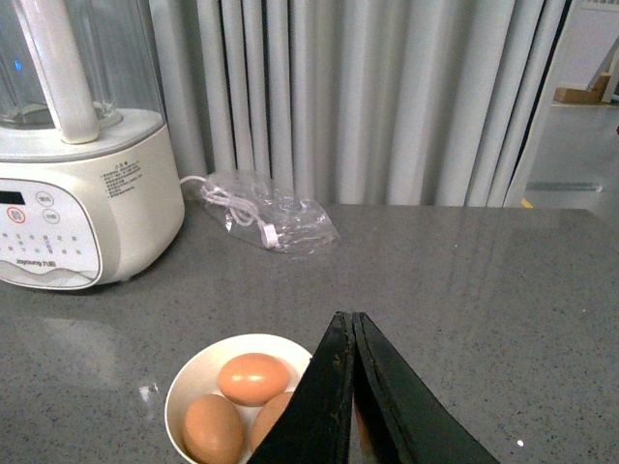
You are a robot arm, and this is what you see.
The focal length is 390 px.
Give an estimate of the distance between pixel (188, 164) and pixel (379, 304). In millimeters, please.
Approximately 400 millimeters.
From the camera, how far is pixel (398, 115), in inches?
Approximately 24.1 inches.
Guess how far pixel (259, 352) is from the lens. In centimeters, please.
Approximately 33.3 centimeters.
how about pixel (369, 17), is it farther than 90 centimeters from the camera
No.
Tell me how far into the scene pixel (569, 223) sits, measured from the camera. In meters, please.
Approximately 0.602 meters.
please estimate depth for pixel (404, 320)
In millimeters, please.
Approximately 419 millimeters.
